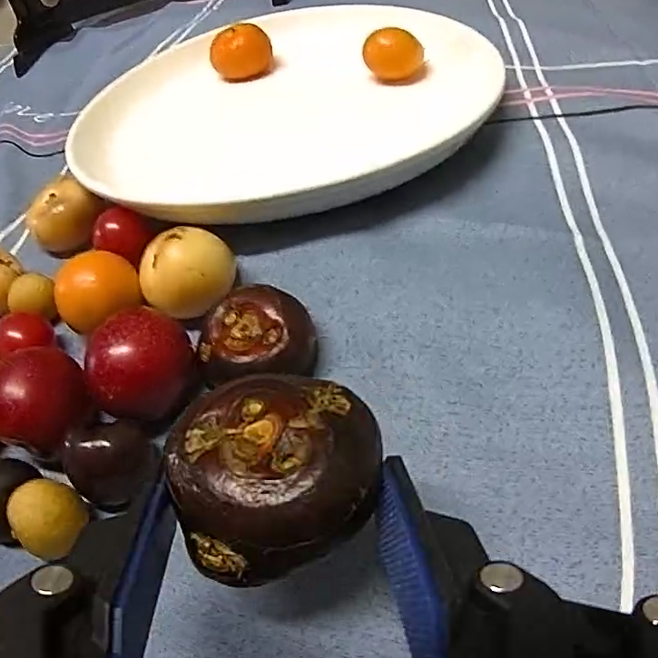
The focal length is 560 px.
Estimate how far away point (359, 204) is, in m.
0.244
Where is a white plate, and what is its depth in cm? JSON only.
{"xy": [173, 142], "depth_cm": 32.6}
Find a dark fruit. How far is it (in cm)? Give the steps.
Location: (274, 461)
Edge pixels: (175, 503), (381, 442)
Span in pixels = √((381 - 175)² + (503 - 442)²) = 215 px
Real span ≈ 4.5 cm
Depth = focal length × real span / span in pixels = 560 × 4.5 / 215 = 11.7 cm
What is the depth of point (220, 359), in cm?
18.6
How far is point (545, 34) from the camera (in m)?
0.322
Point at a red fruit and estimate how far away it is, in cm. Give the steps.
Location: (138, 355)
Edge pixels: (139, 307), (139, 418)
Span in pixels = 418 - 307 = 111 px
Real span ≈ 3.8 cm
Depth = focal length × real span / span in pixels = 560 × 3.8 / 111 = 19.2 cm
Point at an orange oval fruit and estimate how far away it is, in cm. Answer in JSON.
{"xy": [239, 47], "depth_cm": 34.6}
